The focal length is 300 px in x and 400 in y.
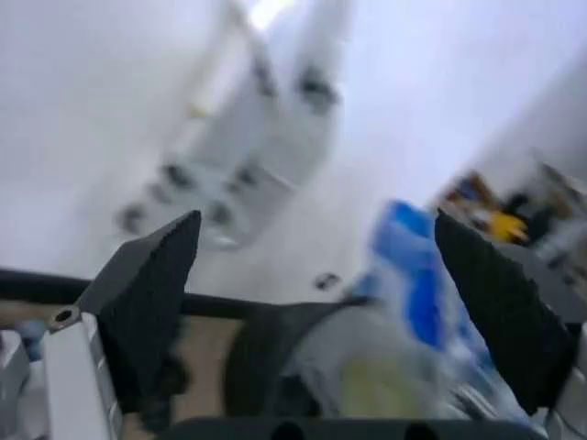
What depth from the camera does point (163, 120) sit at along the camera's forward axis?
0.347 m

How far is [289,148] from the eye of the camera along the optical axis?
417mm

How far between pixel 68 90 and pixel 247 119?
0.589 feet

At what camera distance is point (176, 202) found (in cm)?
34.2

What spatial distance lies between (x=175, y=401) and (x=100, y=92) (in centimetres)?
39.1

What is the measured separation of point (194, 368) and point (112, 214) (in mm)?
274

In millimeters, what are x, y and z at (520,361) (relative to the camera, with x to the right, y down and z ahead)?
(63, 29, 81)

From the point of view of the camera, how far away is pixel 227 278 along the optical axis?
590 mm

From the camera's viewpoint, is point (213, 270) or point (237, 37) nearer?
point (237, 37)

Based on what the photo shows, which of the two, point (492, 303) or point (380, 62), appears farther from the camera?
point (380, 62)

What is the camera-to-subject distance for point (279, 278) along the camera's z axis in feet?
2.155

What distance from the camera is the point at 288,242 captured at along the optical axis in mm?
586

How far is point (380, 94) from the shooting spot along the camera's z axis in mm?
433

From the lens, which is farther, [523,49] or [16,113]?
[523,49]

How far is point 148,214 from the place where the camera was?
0.338m

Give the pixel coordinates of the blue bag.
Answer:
(413, 276)

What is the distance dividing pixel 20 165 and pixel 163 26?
0.664ft

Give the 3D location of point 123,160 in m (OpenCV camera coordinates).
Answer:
(-0.207, -0.057, 0.362)
